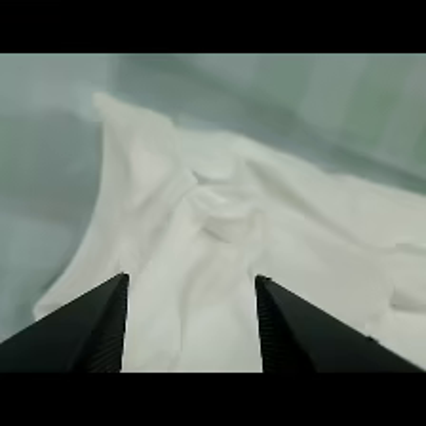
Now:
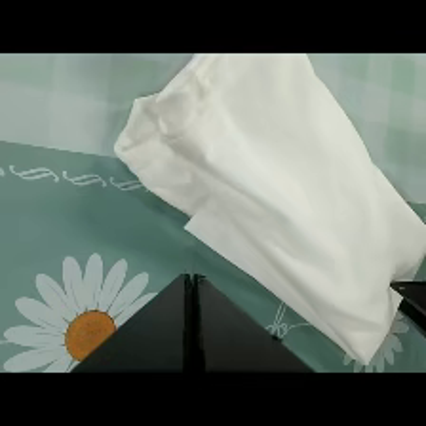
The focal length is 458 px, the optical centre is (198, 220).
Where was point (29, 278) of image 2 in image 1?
out of view
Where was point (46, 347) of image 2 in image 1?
out of view
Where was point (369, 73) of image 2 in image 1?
out of view
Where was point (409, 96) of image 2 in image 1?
out of view
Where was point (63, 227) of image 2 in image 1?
out of view
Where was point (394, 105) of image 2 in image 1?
out of view
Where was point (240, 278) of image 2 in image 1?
out of view
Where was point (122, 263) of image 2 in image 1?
out of view
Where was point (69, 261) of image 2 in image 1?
out of view
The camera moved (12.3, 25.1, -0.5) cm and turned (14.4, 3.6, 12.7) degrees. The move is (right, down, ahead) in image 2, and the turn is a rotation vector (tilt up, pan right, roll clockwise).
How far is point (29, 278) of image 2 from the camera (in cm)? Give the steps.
Match in image 1: out of view, so can't triangulate
Depth ≈ 31.3 cm
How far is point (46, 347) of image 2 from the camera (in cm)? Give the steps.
Match in image 1: out of view, so can't triangulate
Depth ≈ 31.7 cm
